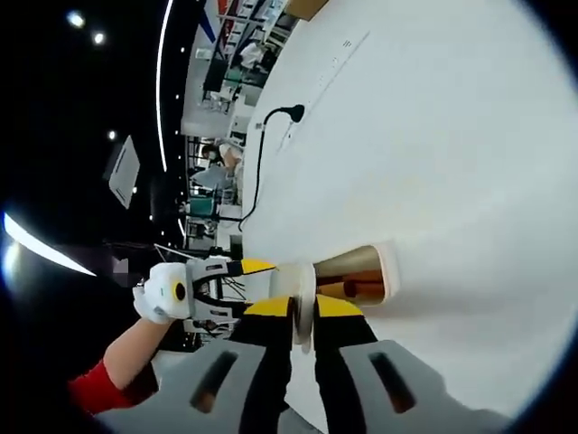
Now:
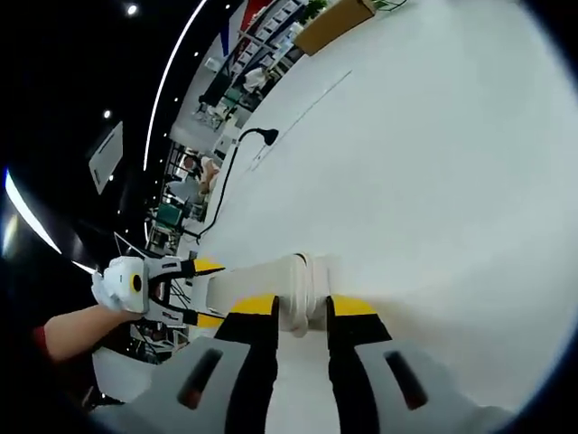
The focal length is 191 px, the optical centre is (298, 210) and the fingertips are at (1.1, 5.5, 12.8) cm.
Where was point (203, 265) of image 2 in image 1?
[251, 265]
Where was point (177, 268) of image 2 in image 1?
[223, 270]
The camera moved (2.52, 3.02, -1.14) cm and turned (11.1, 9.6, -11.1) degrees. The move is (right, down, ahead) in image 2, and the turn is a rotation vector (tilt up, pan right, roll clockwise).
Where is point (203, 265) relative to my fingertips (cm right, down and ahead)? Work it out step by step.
Match in image 1: (251, 265)
Lens distortion: too large to triangulate
Depth by eye ≈ 25.6 cm
Right of the camera ≈ -14.4 cm
Down from the camera ≈ 8.3 cm
From the fingertips = (right, down, depth) − fingertips = (-14.4, 8.3, 25.6) − (1.1, 5.5, 12.8) = (-15.5, 2.8, 12.8) cm
Between the fingers? no
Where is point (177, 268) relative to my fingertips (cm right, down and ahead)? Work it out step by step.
Match in image 1: (223, 270)
Lens distortion: too large to triangulate
Depth by eye ≈ 23.5 cm
Right of the camera ≈ -18.2 cm
Down from the camera ≈ 8.7 cm
From the fingertips = (right, down, depth) − fingertips = (-18.2, 8.7, 23.5) − (1.1, 5.5, 12.8) = (-19.3, 3.2, 10.7) cm
Between the fingers? no
